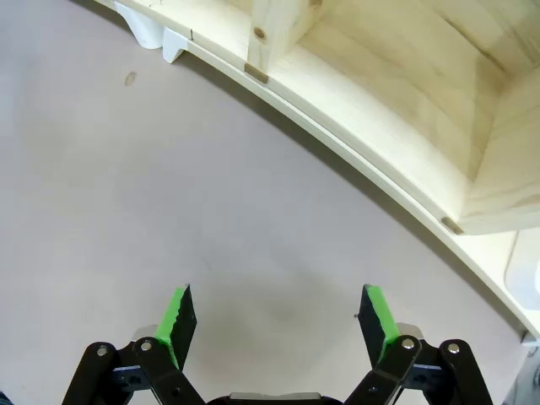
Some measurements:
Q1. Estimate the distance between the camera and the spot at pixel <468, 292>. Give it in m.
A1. 0.273 metres

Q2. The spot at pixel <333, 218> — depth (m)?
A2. 0.265 metres

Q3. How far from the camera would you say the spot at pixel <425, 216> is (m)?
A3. 0.224 metres

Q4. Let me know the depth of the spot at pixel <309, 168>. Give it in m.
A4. 0.269 metres

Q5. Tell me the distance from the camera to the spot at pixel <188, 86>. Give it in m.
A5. 0.266 metres

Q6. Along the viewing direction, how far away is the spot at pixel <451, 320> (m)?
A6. 0.266 metres

